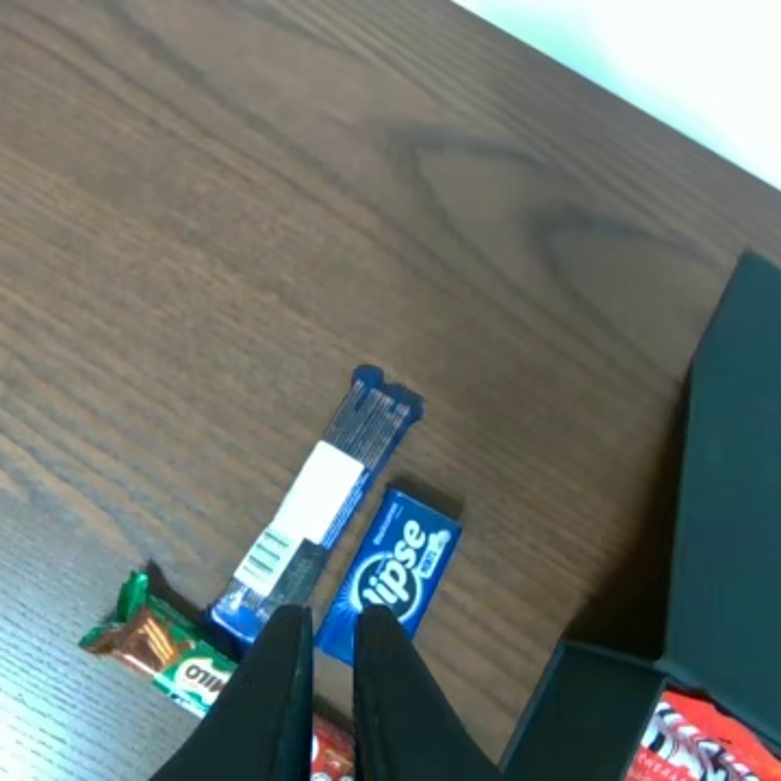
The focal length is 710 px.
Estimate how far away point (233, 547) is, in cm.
32.6
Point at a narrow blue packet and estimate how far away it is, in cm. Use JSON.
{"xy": [413, 534], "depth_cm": 31.6}
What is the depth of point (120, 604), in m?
0.301
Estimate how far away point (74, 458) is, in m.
0.325
